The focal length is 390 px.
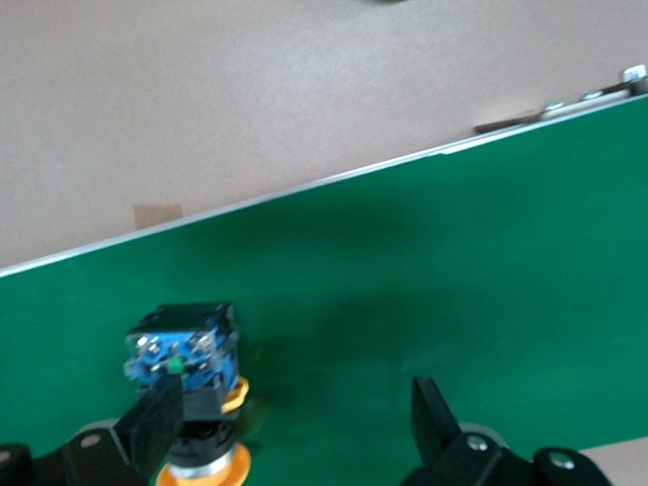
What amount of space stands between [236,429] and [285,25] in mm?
203

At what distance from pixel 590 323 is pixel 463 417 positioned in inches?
2.68

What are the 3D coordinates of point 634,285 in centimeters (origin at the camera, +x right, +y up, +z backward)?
(12.7, -1.7, -16.0)

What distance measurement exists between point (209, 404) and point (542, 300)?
0.464ft

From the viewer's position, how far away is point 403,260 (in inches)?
6.29

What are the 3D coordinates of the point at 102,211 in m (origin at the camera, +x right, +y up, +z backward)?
(-0.134, 0.020, -0.232)

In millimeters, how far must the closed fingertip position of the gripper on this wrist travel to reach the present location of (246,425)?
39

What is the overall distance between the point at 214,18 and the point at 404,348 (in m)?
0.19

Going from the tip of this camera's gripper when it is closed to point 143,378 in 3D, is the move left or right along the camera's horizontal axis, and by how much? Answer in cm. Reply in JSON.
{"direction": "left", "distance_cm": 6.1}

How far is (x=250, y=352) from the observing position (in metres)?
0.17

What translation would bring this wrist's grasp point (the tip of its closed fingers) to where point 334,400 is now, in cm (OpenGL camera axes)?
(1.4, -1.0, -1.2)

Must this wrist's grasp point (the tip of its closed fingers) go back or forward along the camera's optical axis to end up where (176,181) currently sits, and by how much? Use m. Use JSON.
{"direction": "forward", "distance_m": 0.063}

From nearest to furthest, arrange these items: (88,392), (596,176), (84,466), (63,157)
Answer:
(84,466)
(596,176)
(88,392)
(63,157)

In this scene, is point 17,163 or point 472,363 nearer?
point 472,363

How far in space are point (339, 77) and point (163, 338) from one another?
15.6cm

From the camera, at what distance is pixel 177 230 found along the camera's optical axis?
0.16 meters

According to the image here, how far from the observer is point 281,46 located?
20.7 centimetres

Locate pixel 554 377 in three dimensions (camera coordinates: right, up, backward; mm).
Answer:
(100, -58, -170)

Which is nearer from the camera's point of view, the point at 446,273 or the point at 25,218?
the point at 446,273

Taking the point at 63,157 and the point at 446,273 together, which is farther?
the point at 63,157

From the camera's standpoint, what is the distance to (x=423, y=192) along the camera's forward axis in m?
0.15

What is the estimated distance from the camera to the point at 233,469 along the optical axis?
0.560ft

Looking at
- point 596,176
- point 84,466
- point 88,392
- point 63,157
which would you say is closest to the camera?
point 84,466

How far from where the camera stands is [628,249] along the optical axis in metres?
0.16

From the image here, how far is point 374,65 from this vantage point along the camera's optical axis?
20.7 cm

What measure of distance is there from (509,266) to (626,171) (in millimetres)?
56

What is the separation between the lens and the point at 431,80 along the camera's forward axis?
208 mm
